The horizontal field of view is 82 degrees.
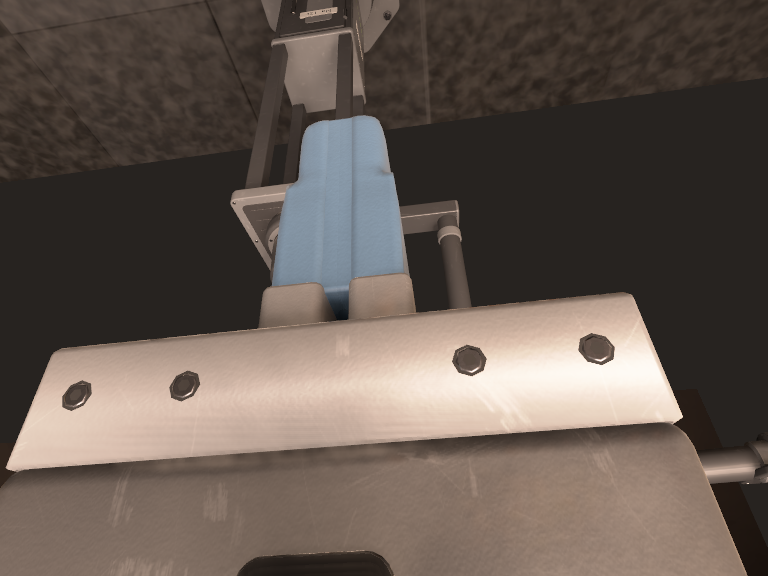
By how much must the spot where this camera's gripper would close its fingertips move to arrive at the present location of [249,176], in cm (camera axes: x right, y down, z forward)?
(-19.9, -13.9, 55.4)

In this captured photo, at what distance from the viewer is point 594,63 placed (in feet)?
4.707

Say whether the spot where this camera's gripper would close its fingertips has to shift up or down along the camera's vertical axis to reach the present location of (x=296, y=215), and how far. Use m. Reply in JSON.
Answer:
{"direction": "down", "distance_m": 0.017}

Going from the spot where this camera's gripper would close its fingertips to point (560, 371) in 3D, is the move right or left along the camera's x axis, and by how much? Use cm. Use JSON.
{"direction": "right", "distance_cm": 3.3}

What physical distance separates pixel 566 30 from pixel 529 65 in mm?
136

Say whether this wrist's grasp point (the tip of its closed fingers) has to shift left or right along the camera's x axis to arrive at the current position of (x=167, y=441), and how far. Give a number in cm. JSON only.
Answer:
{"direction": "left", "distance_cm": 2.3}

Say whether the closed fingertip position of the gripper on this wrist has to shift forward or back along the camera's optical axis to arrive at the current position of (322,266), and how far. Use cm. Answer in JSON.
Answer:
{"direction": "back", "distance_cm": 4.1}

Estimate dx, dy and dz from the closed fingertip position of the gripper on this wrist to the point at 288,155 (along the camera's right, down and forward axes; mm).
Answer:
(-188, -240, 784)

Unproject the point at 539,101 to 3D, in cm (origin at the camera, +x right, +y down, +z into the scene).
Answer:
(54.2, -65.0, 154.2)

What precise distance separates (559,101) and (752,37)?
0.578 meters

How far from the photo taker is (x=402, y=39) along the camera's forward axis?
4.426ft

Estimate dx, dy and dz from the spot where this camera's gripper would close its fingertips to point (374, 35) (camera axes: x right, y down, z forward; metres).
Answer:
(-0.019, -0.704, 1.165)

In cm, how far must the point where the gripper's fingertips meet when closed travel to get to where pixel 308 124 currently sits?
158.2

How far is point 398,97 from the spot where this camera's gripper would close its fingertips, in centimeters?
151.6

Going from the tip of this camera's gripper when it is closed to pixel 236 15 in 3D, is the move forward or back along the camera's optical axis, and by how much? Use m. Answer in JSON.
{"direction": "forward", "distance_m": 1.149}

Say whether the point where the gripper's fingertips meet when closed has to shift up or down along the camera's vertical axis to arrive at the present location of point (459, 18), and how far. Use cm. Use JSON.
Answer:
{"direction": "up", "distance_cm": 76.2}

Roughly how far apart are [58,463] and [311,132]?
83mm

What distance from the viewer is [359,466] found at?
0.187 feet

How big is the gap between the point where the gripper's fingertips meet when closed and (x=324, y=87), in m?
0.953

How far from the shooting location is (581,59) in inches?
55.98
